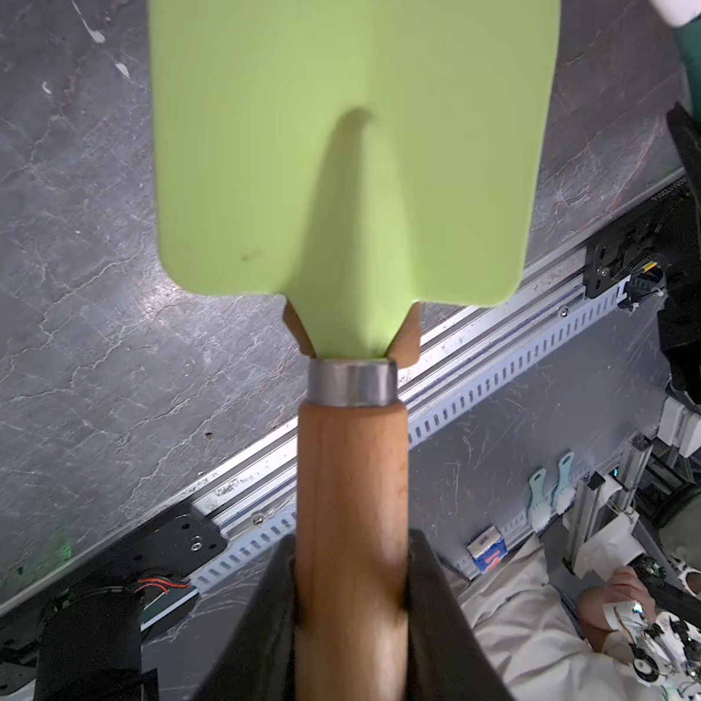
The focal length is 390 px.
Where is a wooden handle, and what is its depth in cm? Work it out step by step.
Pixel: (350, 561)
Edges: (297, 551), (407, 552)
Apparent span = √((407 - 297)² + (552 - 551)²) = 110 px
Real span ≈ 2.0 cm
Distance from the camera = focal length × real span / apparent span = 390 × 2.0 / 110 = 7.1 cm
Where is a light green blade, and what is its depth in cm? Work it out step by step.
Pixel: (350, 122)
Edges: (156, 179), (535, 179)
Apparent span = 535 - 156 = 379 px
Real span ≈ 7.0 cm
Distance from the camera = focal length × real span / apparent span = 390 × 7.0 / 379 = 7.2 cm
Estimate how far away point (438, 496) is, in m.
0.486
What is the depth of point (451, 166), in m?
0.076
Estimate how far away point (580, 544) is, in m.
0.841
